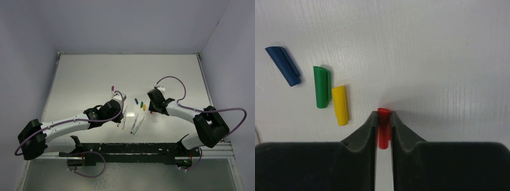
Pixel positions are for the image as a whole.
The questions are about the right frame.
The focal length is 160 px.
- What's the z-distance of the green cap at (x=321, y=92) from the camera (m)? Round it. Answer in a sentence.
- The range from the camera to the green cap at (x=321, y=92) is 0.15 m.
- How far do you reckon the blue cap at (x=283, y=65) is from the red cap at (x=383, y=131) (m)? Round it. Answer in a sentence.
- A straight line from the blue cap at (x=283, y=65) to the red cap at (x=383, y=131) would be 0.11 m long.
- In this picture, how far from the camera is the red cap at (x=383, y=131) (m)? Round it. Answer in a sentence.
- The red cap at (x=383, y=131) is at a depth of 0.15 m.
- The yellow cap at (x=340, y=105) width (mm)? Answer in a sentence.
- Side to side, the width of the yellow cap at (x=340, y=105) is about 13 mm.
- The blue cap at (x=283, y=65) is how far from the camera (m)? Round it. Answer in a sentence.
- The blue cap at (x=283, y=65) is at a depth of 0.15 m.
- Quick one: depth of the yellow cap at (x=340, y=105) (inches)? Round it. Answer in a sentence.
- The range from the camera to the yellow cap at (x=340, y=105) is 6 in.
